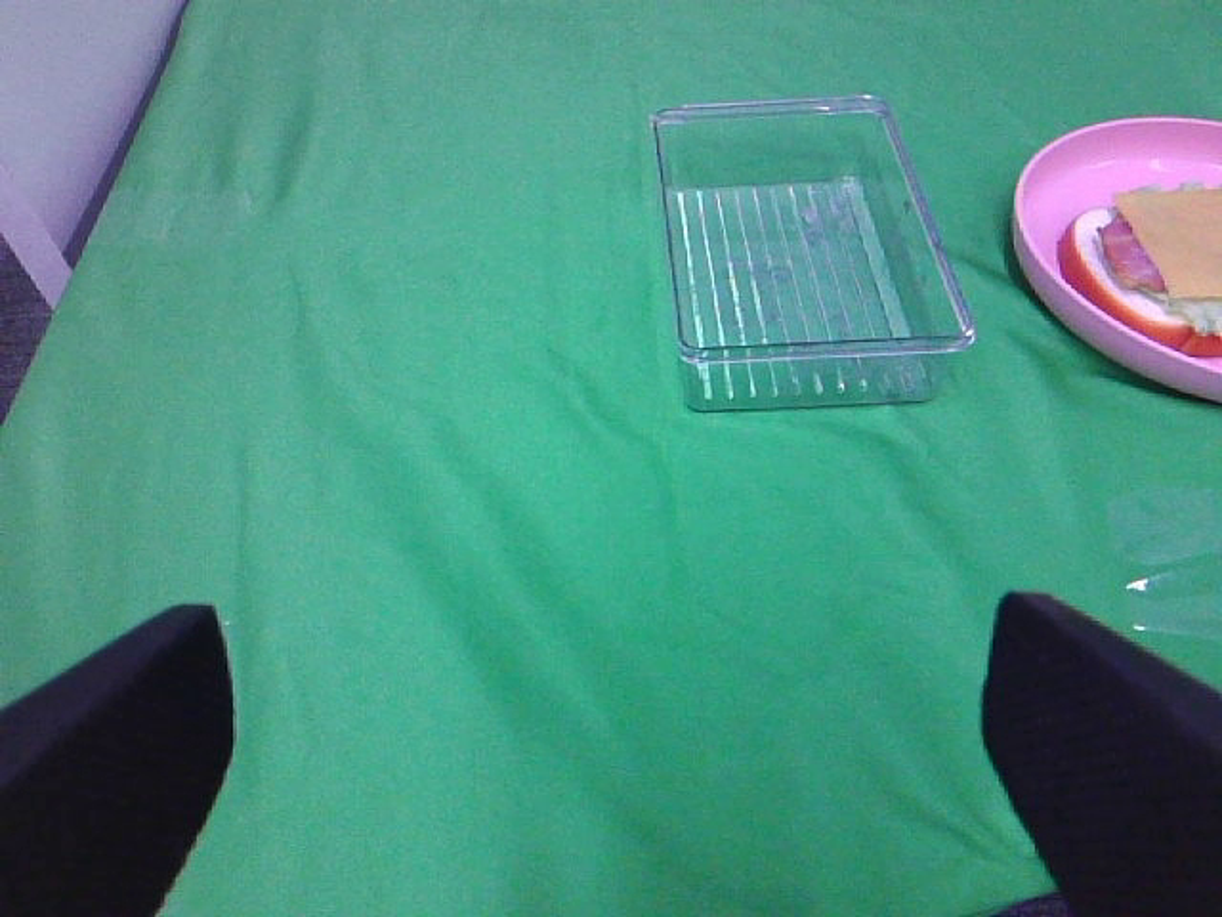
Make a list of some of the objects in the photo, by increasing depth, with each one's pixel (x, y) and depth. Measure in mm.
- sandwich: [1150, 260], 471 mm
- clear plastic container: [810, 268], 521 mm
- pink plate: [1081, 170], 546 mm

